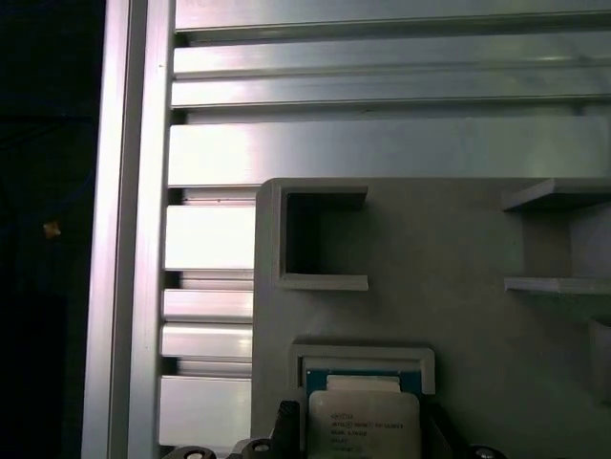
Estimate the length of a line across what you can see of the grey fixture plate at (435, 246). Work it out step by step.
Real size ≈ 14.0 cm
Opposite edges: (254, 318), (588, 318)
Apparent size = 588 - 254 = 334 px
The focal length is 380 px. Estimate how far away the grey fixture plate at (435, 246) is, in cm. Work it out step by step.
Distance from the camera = focal length · real size / apparent size = 380 · 14.0 / 334 = 15.9 cm
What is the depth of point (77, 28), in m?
1.124
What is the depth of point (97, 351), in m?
0.177
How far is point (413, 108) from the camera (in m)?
0.175
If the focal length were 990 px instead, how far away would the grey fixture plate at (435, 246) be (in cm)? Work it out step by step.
Distance from the camera = focal length · real size / apparent size = 990 · 14.0 / 334 = 41.5 cm
